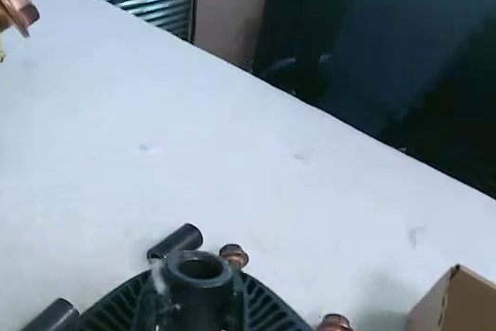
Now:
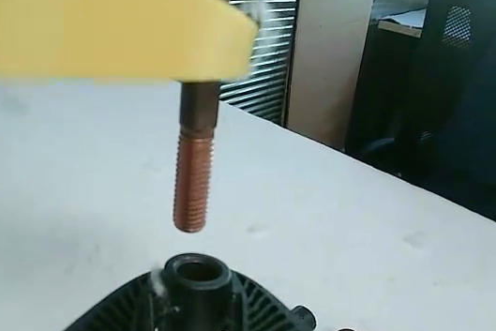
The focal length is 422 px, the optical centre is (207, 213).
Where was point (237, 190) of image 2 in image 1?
[129, 106]
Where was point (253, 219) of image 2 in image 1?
[145, 138]
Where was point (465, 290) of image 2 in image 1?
[344, 203]
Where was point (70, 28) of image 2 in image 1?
out of view
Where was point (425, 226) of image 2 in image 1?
[314, 144]
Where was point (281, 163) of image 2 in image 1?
[178, 78]
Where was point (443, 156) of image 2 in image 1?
[336, 75]
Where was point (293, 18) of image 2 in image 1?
out of view
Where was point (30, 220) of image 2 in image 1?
out of view
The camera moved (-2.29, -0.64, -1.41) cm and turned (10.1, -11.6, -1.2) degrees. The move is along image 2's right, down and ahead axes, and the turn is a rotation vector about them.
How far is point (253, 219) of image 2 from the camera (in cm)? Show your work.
Same point in image 1: (145, 138)
Lens distortion: small
Without the rotation = (145, 138) rotated by (-10.1, 11.6, 1.2) degrees = (232, 213)
Shift in x = 232 − 253 = -21 px
Pixels from centre = 232 − 207 = 25 px
Depth = (focal length × move right − pixels from centre × move ahead) / shift = (422 × (-2.29) − 25 × (-1.41)) / (-21) = (-966.38 − (-35.25)) / (-21) = -931.13 / (-21) = 44.3 cm
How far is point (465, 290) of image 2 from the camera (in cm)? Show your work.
Same point in image 1: (344, 203)
Lens distortion: small
Without the rotation = (344, 203) rotated by (-10.1, 11.6, 1.2) degrees = (449, 285)
Shift in x = 449 − 465 = -16 px
Pixels from centre = 449 − 207 = 242 px
Depth = (focal length × move right − pixels from centre × move ahead) / shift = (422 × (-2.29) − 242 × (-1.41)) / (-16) = (-966.38 − (-341.22)) / (-16) = -625.16 / (-16) = 39.1 cm
